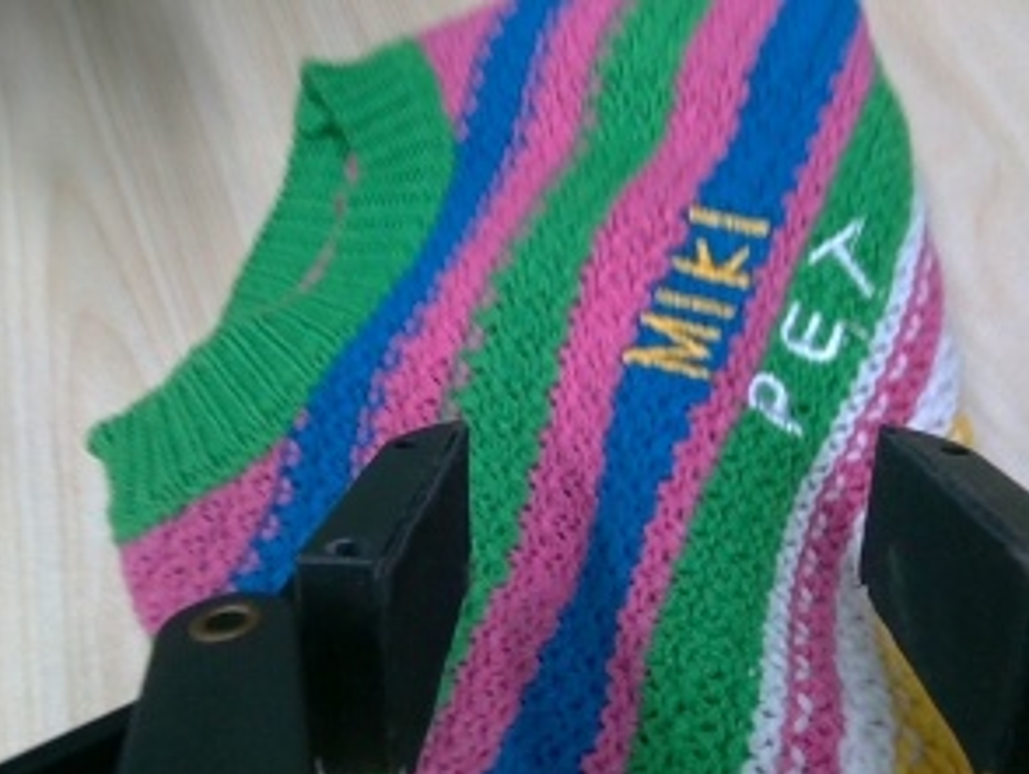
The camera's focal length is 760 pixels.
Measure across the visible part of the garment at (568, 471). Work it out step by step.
True span ≈ 12.5 cm
Endpoints: (126, 576), (953, 380)
Span in the image = √((953 − 126)² + (576 − 380)²) = 850 px
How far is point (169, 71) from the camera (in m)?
0.194
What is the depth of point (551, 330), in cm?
11.3
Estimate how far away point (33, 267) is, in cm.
17.5
